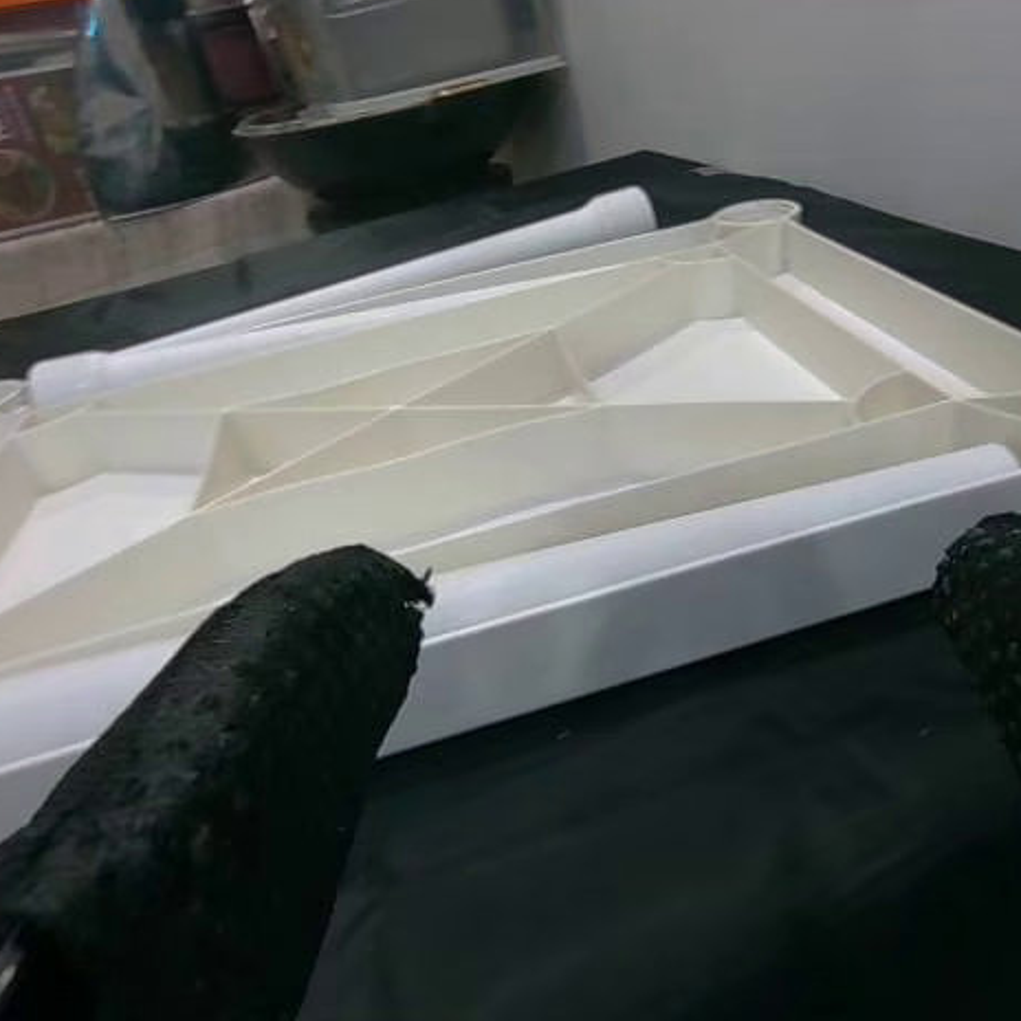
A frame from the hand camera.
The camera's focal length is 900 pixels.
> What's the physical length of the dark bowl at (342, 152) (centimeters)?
25.9
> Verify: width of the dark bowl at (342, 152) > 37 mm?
yes
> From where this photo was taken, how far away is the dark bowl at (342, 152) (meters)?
0.890
